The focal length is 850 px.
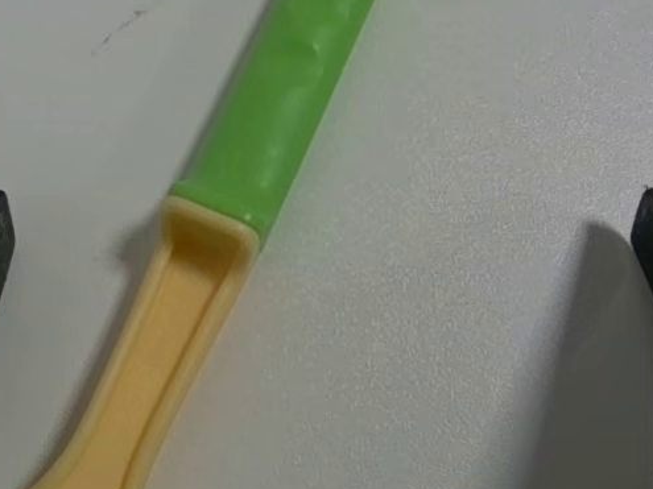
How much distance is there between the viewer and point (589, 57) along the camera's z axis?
0.476ft

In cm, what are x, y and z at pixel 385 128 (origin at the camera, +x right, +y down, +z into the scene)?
(0.9, -1.9, 13.8)

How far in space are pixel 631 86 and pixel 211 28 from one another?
2.75 inches

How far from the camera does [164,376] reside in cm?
11.9

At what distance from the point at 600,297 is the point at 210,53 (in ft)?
0.238

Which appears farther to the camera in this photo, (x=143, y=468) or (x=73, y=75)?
(x=73, y=75)

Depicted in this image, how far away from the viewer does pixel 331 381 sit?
0.126 m

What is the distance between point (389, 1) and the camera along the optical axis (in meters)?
0.145

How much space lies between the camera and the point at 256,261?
12.9cm

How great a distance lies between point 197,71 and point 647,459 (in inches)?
3.54

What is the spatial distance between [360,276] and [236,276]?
20 millimetres

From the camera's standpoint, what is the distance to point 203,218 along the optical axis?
0.121 metres

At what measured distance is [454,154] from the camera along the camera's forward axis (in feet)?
0.452

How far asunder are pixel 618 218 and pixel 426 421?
44mm

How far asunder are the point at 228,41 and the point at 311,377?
5.7 centimetres

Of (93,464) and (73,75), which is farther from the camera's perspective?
(73,75)

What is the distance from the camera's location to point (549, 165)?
0.455 feet

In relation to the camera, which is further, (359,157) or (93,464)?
(359,157)

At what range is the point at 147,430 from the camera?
0.116 meters

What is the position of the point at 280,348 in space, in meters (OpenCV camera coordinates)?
(-0.007, 0.015, 0.126)

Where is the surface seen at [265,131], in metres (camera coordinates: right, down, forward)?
(-0.009, -0.017, 0.125)
